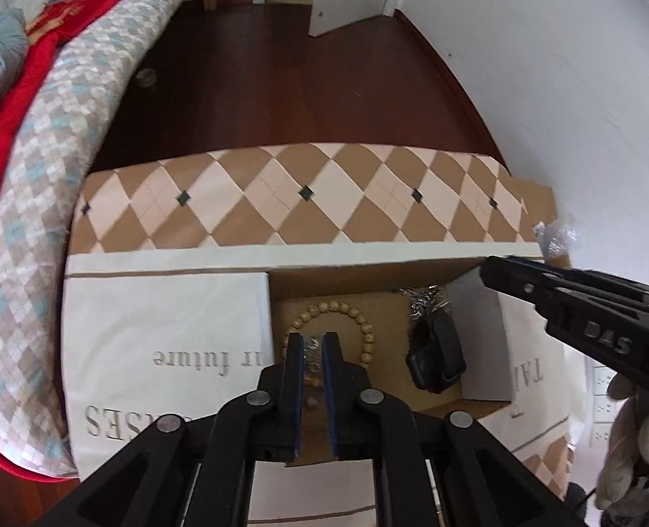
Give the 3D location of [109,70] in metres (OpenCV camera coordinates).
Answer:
(-0.379, -0.351, 0.322)

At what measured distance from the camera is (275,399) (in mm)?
74

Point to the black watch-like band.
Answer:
(439, 355)

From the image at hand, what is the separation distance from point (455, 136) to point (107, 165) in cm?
132.1

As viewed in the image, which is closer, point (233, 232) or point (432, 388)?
point (432, 388)

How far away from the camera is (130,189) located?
24.4 centimetres

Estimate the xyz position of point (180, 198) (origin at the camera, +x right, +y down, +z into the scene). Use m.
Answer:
(-0.139, -0.064, 0.251)

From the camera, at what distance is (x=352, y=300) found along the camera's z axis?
24.7cm

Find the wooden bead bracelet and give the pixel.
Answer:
[343, 310]

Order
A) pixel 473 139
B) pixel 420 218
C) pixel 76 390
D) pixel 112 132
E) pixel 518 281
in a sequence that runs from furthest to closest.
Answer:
pixel 473 139 > pixel 112 132 > pixel 420 218 > pixel 76 390 > pixel 518 281

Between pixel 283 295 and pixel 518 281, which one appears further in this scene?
pixel 283 295

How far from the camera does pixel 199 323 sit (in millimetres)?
219

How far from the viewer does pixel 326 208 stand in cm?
27.4

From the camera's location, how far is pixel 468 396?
0.22 m

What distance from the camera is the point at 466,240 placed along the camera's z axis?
294 mm

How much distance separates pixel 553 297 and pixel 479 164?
314 millimetres

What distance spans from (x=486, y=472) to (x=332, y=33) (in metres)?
1.70

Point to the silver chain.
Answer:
(423, 305)

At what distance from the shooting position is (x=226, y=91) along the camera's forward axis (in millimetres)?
901

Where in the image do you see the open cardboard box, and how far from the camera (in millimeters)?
(353, 275), 200 millimeters

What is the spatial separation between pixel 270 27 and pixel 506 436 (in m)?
1.76
